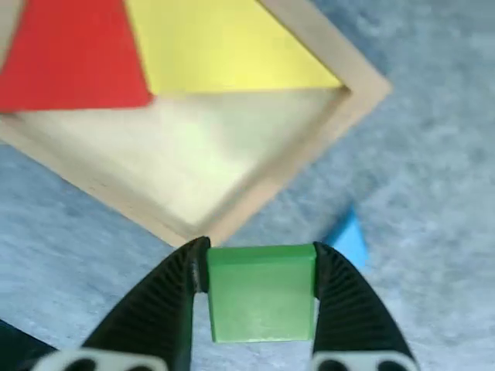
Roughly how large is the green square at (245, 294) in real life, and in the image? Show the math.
Physical span: about 3.3 cm
Edges: (208, 296), (312, 292)
Span in pixels = sqrt((312 - 208)^2 + (296 - 292)^2) = 104 px
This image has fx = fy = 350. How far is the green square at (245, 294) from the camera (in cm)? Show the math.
Distance from the camera = focal length * physical span / span in pixels = 350 * 3.3 / 104 = 11.1 cm
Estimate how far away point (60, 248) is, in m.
0.196
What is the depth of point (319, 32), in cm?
11.3
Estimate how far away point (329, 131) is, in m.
0.133
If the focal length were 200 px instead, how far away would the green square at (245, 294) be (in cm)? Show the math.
Distance from the camera = focal length * physical span / span in pixels = 200 * 3.3 / 104 = 6.3 cm
